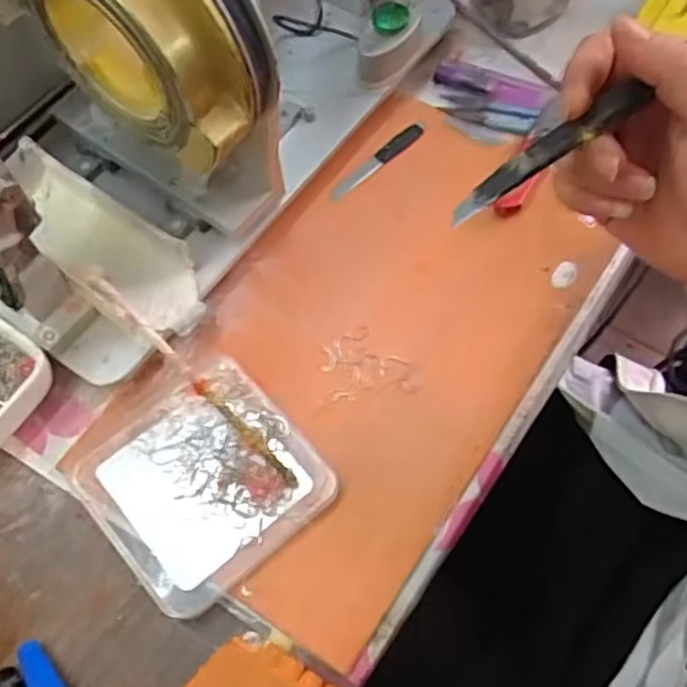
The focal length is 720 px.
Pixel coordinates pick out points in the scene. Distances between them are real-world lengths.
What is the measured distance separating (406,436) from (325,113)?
214 millimetres

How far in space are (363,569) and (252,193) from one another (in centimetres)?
21.8

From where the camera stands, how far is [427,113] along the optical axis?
1.586ft

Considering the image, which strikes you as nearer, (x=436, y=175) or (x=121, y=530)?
(x=121, y=530)

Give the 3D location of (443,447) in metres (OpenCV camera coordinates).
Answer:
(0.055, 0.057, 0.385)

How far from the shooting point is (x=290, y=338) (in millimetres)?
420

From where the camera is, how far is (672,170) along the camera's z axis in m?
0.289

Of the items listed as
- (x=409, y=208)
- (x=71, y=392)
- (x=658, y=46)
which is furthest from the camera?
(x=409, y=208)

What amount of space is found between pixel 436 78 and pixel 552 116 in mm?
83

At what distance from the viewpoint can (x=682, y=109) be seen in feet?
0.898

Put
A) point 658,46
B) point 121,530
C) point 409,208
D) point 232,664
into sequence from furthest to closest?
point 409,208 → point 121,530 → point 232,664 → point 658,46

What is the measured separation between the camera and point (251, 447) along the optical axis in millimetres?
383

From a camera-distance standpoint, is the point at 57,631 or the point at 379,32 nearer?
the point at 57,631

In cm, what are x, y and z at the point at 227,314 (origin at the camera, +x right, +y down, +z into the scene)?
(-6.6, -1.6, 42.6)

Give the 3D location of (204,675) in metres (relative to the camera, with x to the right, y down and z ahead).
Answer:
(-0.065, 0.156, 0.332)

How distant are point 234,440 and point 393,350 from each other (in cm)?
10.4

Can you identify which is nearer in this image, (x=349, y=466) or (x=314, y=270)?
(x=349, y=466)

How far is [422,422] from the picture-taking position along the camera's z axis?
39.3 centimetres

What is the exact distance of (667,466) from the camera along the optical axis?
441 millimetres

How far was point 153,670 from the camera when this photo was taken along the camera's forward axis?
0.345m

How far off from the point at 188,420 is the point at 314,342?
3.28 inches

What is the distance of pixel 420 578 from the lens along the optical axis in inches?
14.06

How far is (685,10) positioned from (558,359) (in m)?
0.272
